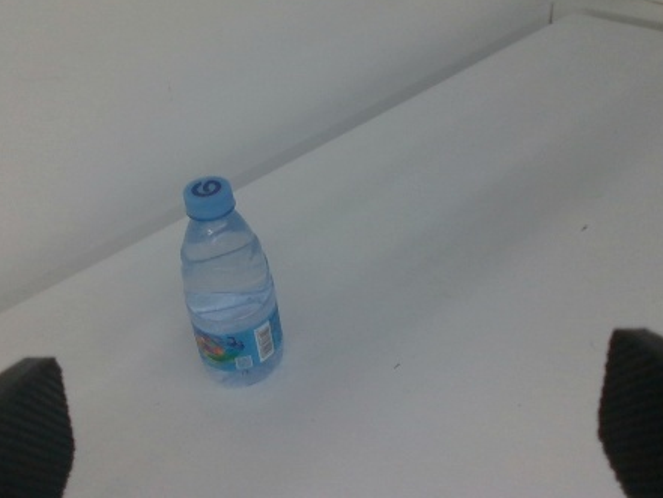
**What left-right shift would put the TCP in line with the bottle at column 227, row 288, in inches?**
About 2.2 in left, I think.

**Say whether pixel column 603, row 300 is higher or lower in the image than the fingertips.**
Pixel column 603, row 300 is higher in the image.

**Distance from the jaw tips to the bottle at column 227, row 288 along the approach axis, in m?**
0.313 m from the fingertips.

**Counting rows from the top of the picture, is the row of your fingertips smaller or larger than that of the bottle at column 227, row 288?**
The row number is larger for the fingertips.

